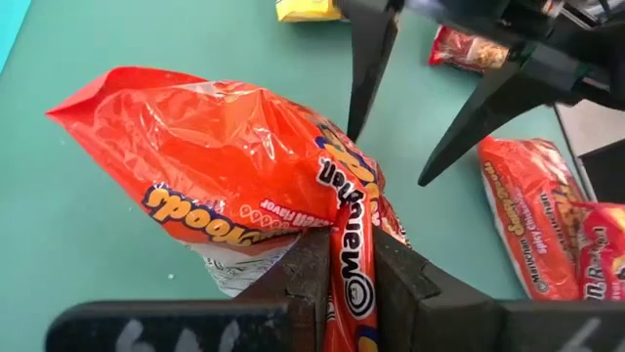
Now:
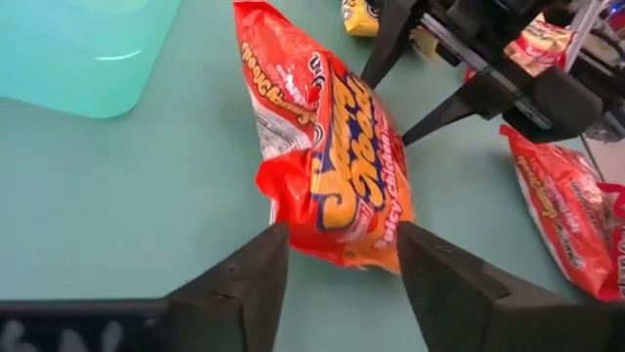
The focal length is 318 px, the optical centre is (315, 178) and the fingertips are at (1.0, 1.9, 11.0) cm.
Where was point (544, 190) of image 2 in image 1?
[511, 203]
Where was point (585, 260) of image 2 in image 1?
[550, 285]
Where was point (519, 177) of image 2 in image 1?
[485, 184]
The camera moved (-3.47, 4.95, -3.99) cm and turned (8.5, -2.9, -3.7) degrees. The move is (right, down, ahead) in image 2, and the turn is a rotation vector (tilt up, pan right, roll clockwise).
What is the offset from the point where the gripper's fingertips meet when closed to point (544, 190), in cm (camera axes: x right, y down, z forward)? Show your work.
Same point in image 1: (511, 203)
Lens distortion: small
Without the rotation = (511, 203) rotated by (-8.5, 2.9, 3.7) degrees = (536, 267)
Parallax in y = 267 - 190 = 77 px
Pixels from centre = 267 - 178 = 89 px
Depth = (focal length * move down - pixels from centre * move ahead) / parallax = (318 * 4.95 - 89 * (-3.99)) / 77 = (1574.1 - (-355.11)) / 77 = 1929.21 / 77 = 25.1 cm
Right of the camera ~ 18.3 cm
Down from the camera ~ 0.9 cm
From the fingertips = (right, down, depth) - fingertips = (18.3, 0.9, 25.1) - (1.0, 1.9, 11.0) = (17.3, -1.0, 14.1) cm
Would closing now pinch that exact spot? no
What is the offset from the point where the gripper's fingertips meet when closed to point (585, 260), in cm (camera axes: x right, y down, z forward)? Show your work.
Same point in image 1: (550, 285)
Lens distortion: small
Without the rotation = (550, 285) rotated by (-8.5, 2.9, 3.7) degrees = (584, 364)
Parallax in y = 364 - 260 = 104 px
Pixels from centre = 364 - 178 = 186 px
Depth = (focal length * move down - pixels from centre * move ahead) / parallax = (318 * 4.95 - 186 * (-3.99)) / 104 = (1574.1 - (-742.14)) / 104 = 2316.24 / 104 = 22.3 cm
Right of the camera ~ 19.3 cm
Down from the camera ~ 5.8 cm
From the fingertips = (right, down, depth) - fingertips = (19.3, 5.8, 22.3) - (1.0, 1.9, 11.0) = (18.3, 3.9, 11.3) cm
Would closing now pinch that exact spot? no
